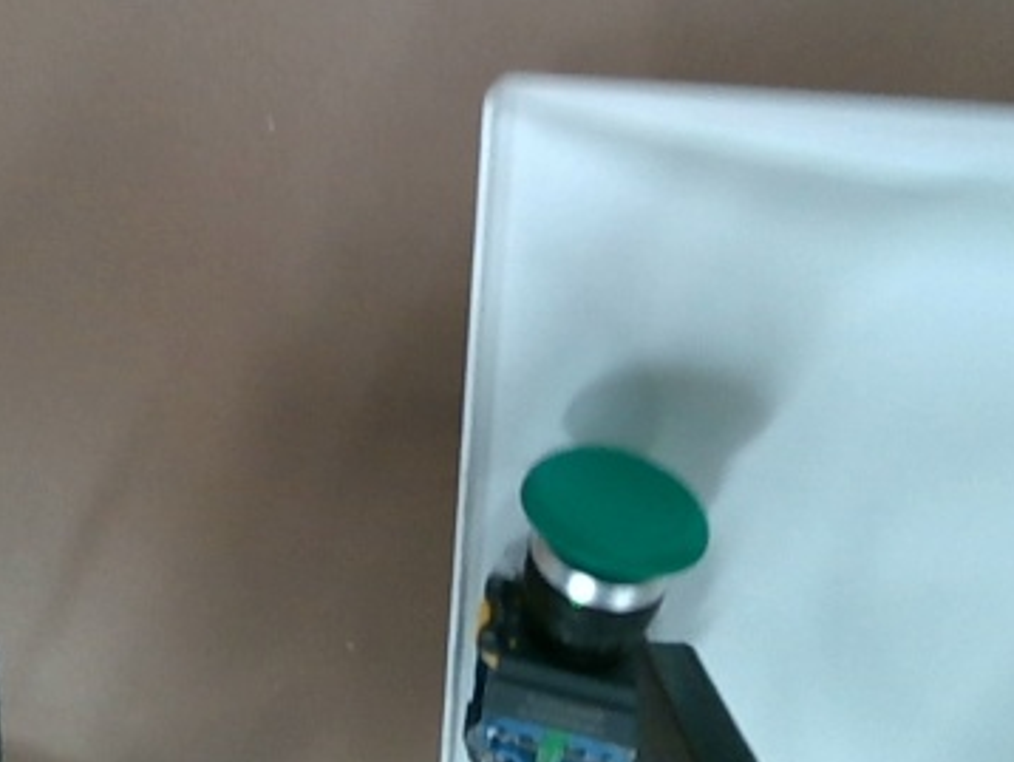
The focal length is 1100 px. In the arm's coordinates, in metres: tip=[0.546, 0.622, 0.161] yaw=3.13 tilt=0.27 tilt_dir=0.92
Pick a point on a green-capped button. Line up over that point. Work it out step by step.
Green-capped button: at (610, 519)
Spot straight below the gripper: (447, 291)
Gap right in the image ≈ 0.044 m
Gap up in the image ≈ -0.009 m
Image right, in the arm's axes = (cos(yaw), sin(yaw)) = (cos(3.13), sin(3.13)) = (-1.000, 0.012)
Image up, in the arm's axes = (-sin(yaw), cos(yaw)) = (-0.012, -1.000)
Move = gap right × image right + gap up × image up = 0.044 × (-1.000, 0.012) + (-0.009) × (-0.012, -1.000) = (-0.044, 0.010) m
Goal = tip + move = (0.546, 0.622) + (-0.044, 0.010) = (0.502, 0.632) m
Distance to move = √((-0.044)² + 0.010²) = 0.045 m
Already lined up (within 0.02 m)? 0.045 ≥ 0.02, so no
